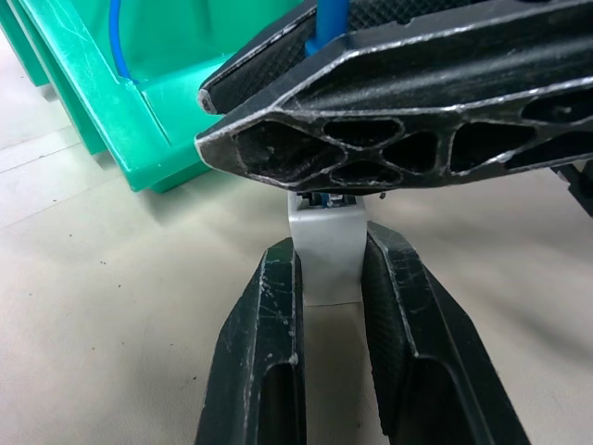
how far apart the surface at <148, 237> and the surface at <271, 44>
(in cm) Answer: From the surface at <148, 237> to the surface at <271, 44> it is 7.4 centimeters.
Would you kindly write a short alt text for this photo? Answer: Black gripper fingers hold a small white part above a pale surface, with a green container nearby.
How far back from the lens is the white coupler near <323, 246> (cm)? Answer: Relative to the camera, the white coupler near <323, 246> sits at a depth of 8.8 centimeters.
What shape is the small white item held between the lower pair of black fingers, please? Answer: Roughly a rectangular block
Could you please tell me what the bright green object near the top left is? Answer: It appears to be a plastic bin or tray.
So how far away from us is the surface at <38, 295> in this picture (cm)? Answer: Measured from the camera, the surface at <38, 295> is 10.7 centimeters away.
